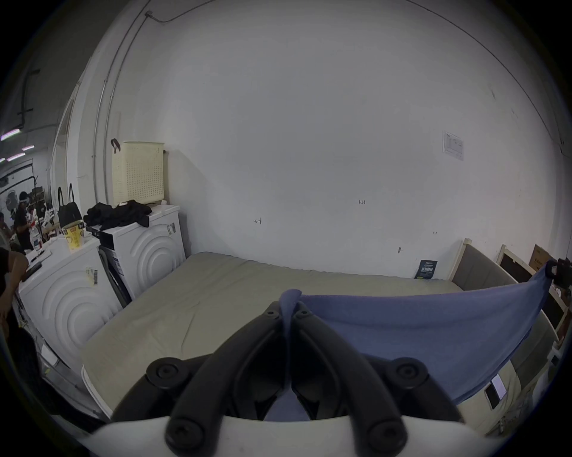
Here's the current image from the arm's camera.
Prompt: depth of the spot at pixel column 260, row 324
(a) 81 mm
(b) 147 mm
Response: (a)

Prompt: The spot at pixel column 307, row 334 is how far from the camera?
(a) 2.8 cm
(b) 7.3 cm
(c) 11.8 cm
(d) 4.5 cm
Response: (b)

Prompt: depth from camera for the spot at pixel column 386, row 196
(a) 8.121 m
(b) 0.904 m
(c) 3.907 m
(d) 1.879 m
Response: (b)

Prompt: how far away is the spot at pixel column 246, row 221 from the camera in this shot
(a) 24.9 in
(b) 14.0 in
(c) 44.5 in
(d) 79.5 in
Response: (c)

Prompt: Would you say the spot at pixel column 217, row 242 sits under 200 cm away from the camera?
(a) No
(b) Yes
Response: (b)

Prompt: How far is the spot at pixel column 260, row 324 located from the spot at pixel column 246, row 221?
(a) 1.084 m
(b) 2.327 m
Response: (a)

